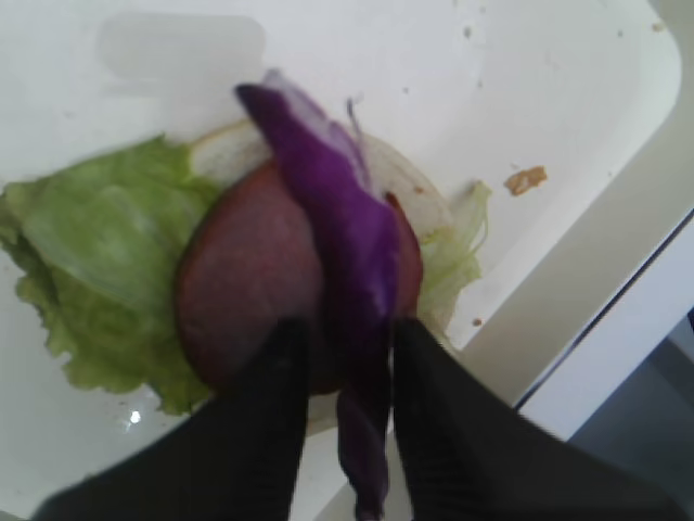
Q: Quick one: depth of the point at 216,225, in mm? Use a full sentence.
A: Seen from the camera, the point at 216,225 lies at a depth of 115mm.
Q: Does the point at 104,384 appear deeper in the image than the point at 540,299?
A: No.
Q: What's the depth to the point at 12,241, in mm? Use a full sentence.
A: The point at 12,241 has a depth from the camera of 112mm.
